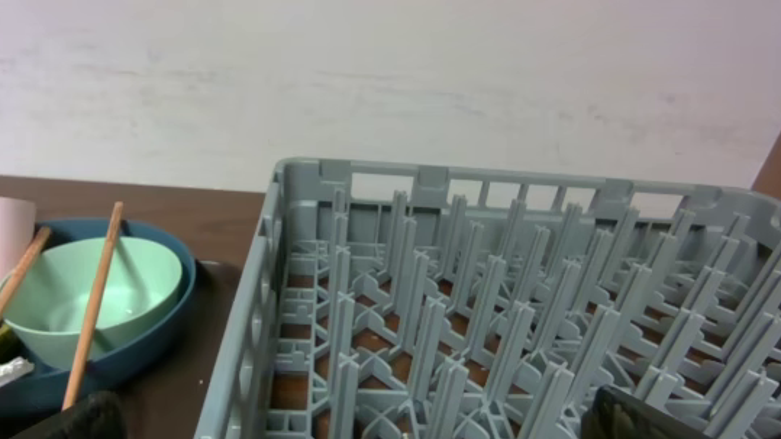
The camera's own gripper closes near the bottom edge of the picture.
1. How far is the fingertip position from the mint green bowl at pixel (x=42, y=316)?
13.2 inches
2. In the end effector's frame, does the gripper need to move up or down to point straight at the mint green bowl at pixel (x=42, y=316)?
down
